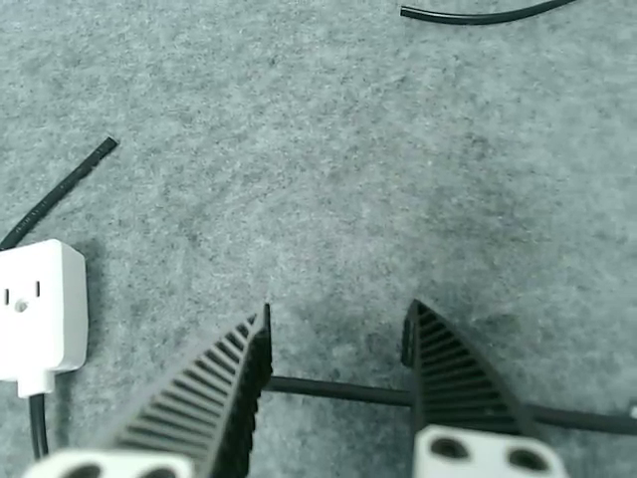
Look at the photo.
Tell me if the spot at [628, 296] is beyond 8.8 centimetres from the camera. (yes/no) Yes.
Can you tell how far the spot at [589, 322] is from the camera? About 16.1 centimetres.
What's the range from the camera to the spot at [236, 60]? About 22.6 centimetres.
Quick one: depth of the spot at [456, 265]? About 17.4 centimetres.
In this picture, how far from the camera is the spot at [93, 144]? About 21.4 centimetres.
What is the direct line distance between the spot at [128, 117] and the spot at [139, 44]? About 4.7 centimetres.
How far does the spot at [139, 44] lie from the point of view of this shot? About 23.7 centimetres.
